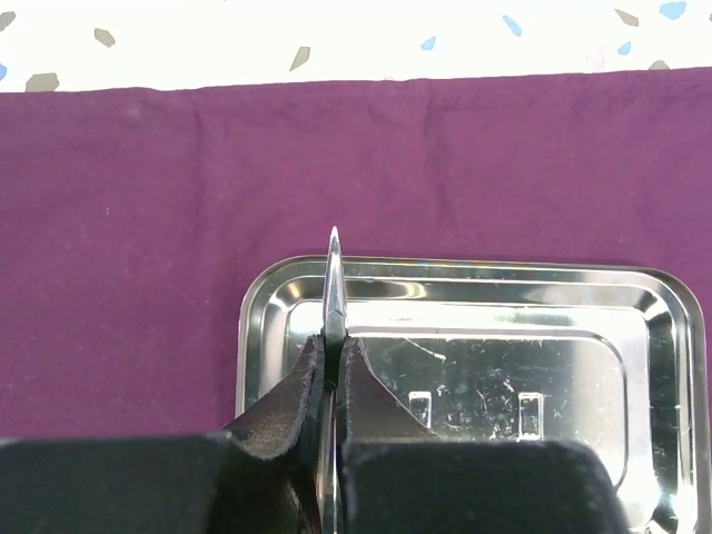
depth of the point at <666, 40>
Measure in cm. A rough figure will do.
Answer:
26 centimeters.
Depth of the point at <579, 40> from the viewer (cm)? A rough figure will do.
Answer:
25 centimeters.
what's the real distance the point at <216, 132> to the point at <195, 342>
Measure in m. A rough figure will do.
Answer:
0.11 meters.
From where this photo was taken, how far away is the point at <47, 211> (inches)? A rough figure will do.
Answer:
9 inches.
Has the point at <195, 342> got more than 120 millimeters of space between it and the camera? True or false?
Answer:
True.
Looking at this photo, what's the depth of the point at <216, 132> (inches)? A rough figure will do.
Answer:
9 inches.
